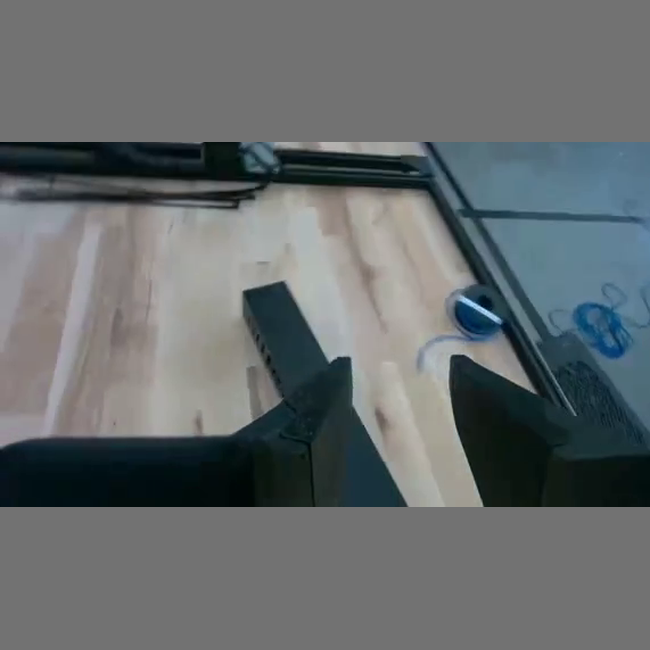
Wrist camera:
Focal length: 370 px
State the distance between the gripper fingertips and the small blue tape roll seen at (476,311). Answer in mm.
424
